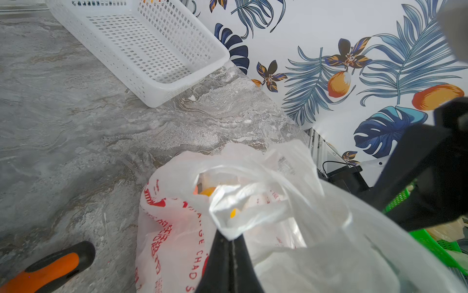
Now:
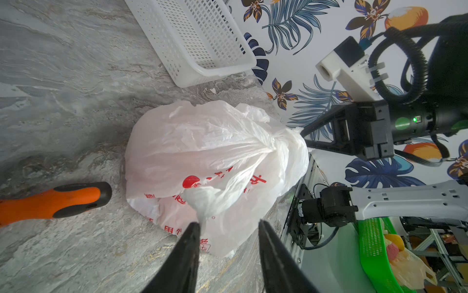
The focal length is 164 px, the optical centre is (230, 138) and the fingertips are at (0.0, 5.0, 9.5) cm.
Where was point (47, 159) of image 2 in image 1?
[18, 236]
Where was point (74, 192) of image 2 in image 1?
[48, 267]
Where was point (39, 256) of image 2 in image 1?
out of view
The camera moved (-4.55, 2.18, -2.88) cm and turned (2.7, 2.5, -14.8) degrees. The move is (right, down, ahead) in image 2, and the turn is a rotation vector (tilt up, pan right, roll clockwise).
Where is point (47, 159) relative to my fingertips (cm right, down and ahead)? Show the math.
Same point in image 1: (18, 236)
Lens distortion: small
Without the rotation = (18, 236) rotated by (-2.7, -2.5, 14.8) degrees = (-29, 189)
Shift in x = -29 - 47 = -76 px
Pixels from centre = -29 - 230 = -259 px
Depth = (focal length * move right - pixels from centre * move ahead) / shift = (164 * (-4.55) - (-259) * (-2.88)) / (-76) = (-746.2 - 745.92) / (-76) = -1492.12 / (-76) = 19.6 cm
Right of the camera = (x - centre x) * depth / focal length = (47 - 230) * 19.6 / 164 = -21.9 cm
Down from the camera = (y - centre y) * depth / focal length = (159 - 138) * 19.6 / 164 = 2.5 cm
Offset = (right, down, depth) - fingertips = (-21.9, 2.5, 19.6) - (0.0, 5.0, 9.5) = (-21.9, -2.5, 10.1) cm
Between the fingers? no
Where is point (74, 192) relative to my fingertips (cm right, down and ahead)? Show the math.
Same point in image 1: (48, 267)
Lens distortion: small
Without the rotation = (48, 267) rotated by (-2.7, -2.5, 14.8) degrees = (-7, 230)
Shift in x = -7 - 74 = -81 px
Pixels from centre = -7 - 230 = -237 px
Depth = (focal length * move right - pixels from centre * move ahead) / shift = (164 * (-4.55) - (-237) * (-2.88)) / (-81) = (-746.2 - 682.56) / (-81) = -1428.76 / (-81) = 17.6 cm
Right of the camera ~ -16.7 cm
Down from the camera ~ 5.4 cm
Offset = (right, down, depth) - fingertips = (-16.7, 5.4, 17.6) - (0.0, 5.0, 9.5) = (-16.7, 0.4, 8.1) cm
Between the fingers? no
